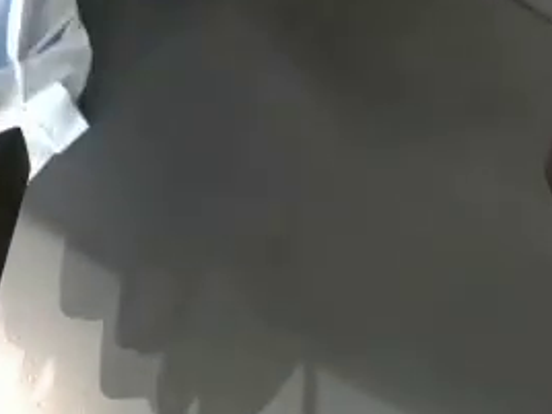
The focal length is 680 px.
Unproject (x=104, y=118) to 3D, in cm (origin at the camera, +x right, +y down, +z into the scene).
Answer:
(-5.4, -2.7, 20.3)

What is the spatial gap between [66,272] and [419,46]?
14.2 cm

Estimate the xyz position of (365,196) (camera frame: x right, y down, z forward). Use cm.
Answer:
(2.8, -0.3, 22.2)

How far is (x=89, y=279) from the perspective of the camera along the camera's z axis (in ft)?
0.63

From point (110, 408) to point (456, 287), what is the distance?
11.5 centimetres

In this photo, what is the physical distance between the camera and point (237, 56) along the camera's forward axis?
8.61 inches

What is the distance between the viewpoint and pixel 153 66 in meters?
0.21

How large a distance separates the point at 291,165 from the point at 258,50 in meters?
0.04

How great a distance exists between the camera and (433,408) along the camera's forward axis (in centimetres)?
21.3

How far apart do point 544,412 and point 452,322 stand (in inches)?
1.64

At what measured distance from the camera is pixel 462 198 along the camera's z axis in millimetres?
231

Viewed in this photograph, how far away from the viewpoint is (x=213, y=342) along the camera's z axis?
199 millimetres

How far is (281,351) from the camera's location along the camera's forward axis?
204mm

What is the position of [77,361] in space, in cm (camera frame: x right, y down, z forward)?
(-5.7, 4.4, 18.8)

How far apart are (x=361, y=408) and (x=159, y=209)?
0.281ft

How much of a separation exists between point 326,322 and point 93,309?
2.77 inches

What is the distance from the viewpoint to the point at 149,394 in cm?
19.1

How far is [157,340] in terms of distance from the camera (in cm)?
19.5
